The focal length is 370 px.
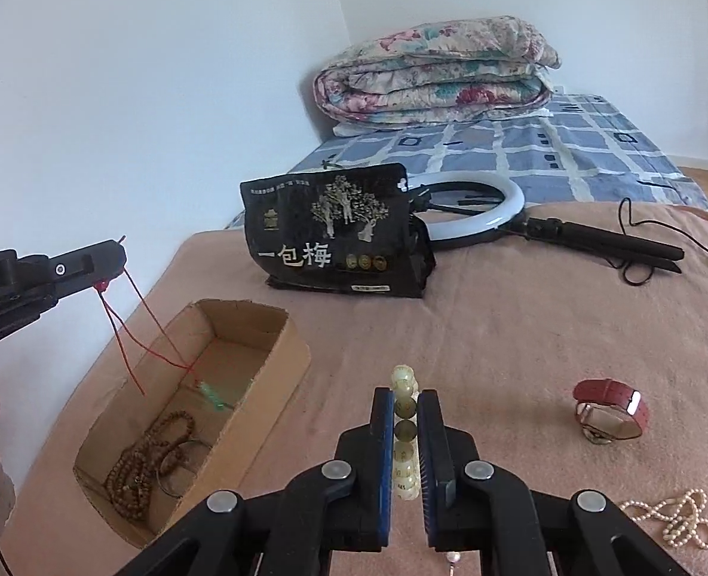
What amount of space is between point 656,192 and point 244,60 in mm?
997

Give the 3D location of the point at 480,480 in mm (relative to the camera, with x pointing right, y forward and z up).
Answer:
(27, 69, -42)

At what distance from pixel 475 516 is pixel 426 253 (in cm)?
37.0

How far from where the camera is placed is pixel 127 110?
549mm

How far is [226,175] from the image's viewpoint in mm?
824

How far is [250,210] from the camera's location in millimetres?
469

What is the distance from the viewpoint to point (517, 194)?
1.603 feet

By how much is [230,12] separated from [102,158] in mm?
544

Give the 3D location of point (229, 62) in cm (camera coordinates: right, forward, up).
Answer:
(-33.3, 77.2, 56.9)

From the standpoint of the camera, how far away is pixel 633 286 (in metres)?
0.321

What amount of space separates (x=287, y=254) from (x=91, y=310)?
390 millimetres

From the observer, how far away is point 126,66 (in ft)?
1.700

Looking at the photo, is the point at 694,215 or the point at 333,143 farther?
the point at 333,143

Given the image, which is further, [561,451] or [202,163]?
[202,163]

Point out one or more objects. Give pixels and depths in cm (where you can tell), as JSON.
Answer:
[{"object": "red cord", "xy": [188, 368]}, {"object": "green pendant", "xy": [213, 396], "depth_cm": 37.1}, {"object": "small pearl pin", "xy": [452, 561], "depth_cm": 18.7}, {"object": "ring light", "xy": [480, 221]}, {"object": "pearl necklace", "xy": [673, 516]}, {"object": "red-strapped watch", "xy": [611, 415]}]

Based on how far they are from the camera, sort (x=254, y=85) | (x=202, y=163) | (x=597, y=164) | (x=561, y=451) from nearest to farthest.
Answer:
1. (x=561, y=451)
2. (x=597, y=164)
3. (x=202, y=163)
4. (x=254, y=85)

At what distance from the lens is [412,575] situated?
0.622ft

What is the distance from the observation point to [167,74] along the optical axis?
2.020 ft
